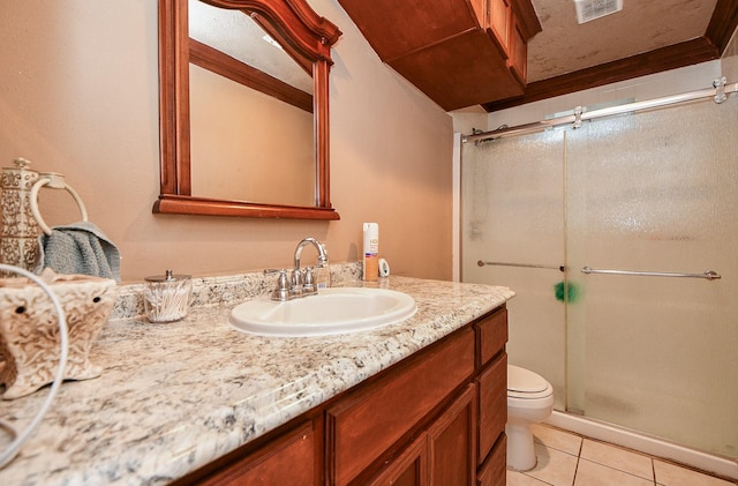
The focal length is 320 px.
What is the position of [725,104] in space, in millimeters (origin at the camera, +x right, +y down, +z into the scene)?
(1632, -633, 1475)

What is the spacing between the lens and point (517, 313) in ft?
6.69

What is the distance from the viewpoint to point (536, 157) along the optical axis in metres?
1.96

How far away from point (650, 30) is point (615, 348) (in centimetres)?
171

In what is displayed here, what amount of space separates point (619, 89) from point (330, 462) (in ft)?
8.67

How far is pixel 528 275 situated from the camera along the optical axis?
1.99 metres

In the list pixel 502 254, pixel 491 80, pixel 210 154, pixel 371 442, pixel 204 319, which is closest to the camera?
pixel 371 442

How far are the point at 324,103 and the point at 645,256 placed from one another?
1.76 metres

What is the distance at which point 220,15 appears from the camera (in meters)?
0.90

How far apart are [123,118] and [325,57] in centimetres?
73

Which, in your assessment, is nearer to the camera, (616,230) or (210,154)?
(210,154)

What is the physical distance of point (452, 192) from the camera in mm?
2156

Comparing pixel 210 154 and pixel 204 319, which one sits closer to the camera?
pixel 204 319

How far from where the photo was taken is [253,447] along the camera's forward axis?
37cm

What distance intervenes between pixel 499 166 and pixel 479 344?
1515mm

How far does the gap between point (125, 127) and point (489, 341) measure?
109 centimetres

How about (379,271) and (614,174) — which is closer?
(379,271)

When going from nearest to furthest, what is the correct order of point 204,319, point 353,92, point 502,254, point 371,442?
point 371,442 < point 204,319 < point 353,92 < point 502,254

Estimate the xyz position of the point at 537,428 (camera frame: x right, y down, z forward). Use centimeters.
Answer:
(94, 103, 180)

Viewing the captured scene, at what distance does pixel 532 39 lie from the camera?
1.83 m

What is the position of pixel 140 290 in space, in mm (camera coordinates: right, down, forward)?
(-503, 104, 709)

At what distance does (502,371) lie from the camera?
1.07m

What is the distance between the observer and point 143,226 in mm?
755
